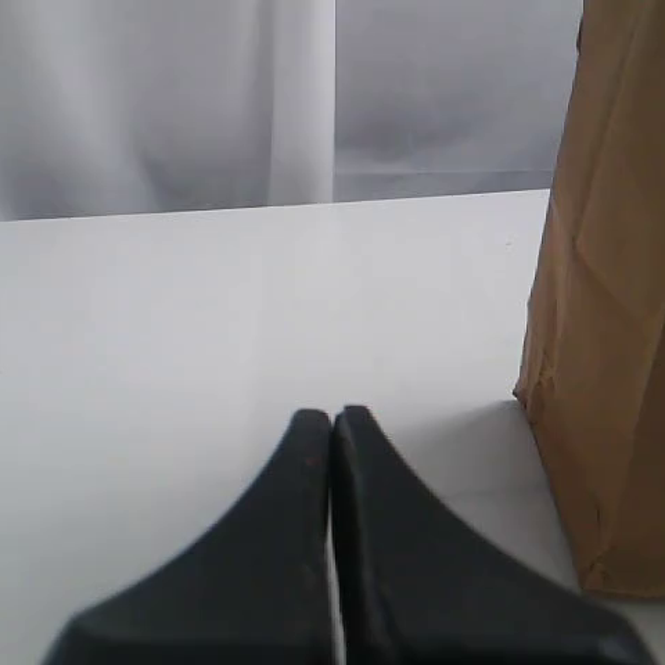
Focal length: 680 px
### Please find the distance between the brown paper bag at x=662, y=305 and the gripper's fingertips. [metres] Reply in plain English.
Looks like 0.162 meters.

